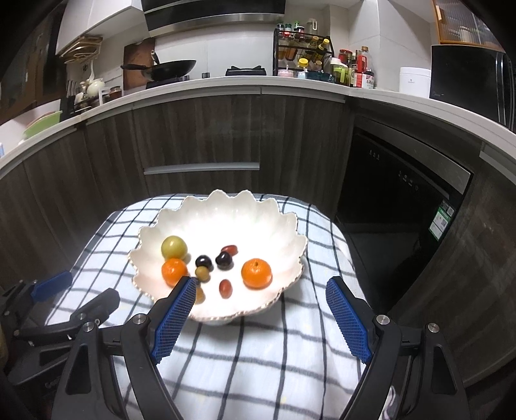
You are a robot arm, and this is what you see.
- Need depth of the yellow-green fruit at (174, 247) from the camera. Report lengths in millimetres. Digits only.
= 304
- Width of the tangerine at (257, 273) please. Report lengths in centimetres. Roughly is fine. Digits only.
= 5
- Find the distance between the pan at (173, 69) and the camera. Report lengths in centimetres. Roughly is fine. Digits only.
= 73
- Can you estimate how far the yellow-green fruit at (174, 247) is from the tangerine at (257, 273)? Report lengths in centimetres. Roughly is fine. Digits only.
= 14
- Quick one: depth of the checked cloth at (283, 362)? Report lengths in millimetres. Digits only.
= 204
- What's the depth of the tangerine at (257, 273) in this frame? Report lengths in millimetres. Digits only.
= 281
